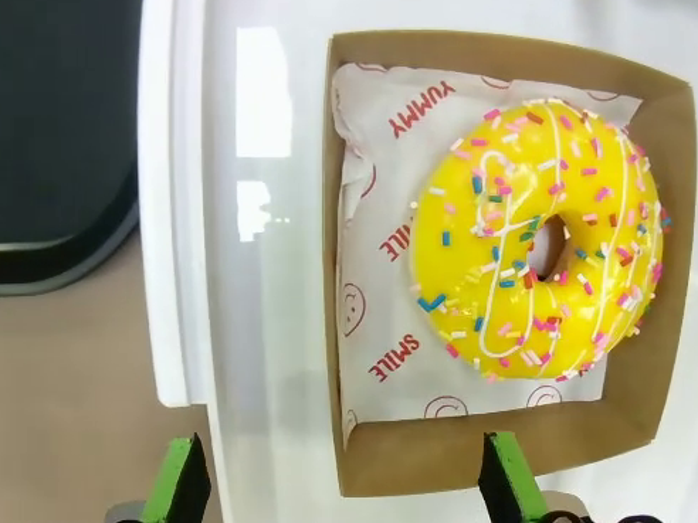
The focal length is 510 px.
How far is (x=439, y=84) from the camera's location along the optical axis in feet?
0.532

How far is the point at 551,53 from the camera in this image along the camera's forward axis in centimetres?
14.7

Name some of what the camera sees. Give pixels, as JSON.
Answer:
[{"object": "donut", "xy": [541, 255]}]

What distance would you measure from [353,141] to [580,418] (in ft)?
0.462

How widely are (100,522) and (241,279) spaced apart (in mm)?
134

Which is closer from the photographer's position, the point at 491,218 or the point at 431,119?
the point at 491,218

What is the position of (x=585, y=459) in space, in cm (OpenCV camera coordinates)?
(9.0, 7.6, 17.2)

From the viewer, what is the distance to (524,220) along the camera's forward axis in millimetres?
141

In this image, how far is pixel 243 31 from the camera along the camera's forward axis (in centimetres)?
15.5

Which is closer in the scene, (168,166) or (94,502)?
(168,166)

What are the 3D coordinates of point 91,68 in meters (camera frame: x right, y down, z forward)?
(-0.091, -0.068, 0.156)

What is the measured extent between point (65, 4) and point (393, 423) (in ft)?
0.655

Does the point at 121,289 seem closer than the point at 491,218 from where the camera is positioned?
No

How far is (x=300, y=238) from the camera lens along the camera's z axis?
17.2 centimetres

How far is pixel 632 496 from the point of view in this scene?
21.9 centimetres

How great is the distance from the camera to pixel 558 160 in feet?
0.456

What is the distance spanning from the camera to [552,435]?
7.16 inches

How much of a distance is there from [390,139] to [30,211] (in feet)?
0.433
